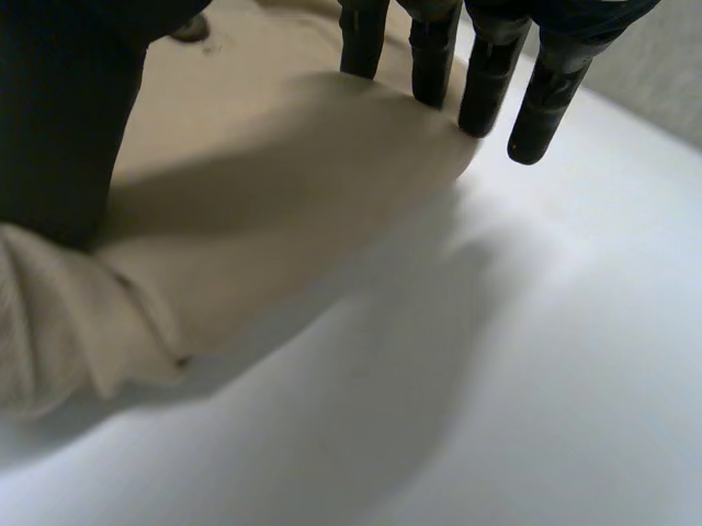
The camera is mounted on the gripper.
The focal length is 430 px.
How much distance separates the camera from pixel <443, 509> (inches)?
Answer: 8.6 inches
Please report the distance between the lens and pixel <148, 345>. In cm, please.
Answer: 19.5 centimeters
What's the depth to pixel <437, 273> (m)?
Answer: 0.305 meters
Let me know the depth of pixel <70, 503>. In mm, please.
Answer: 194 millimeters
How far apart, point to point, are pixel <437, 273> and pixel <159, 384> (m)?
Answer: 0.189 meters
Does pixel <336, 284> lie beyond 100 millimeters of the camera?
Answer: yes
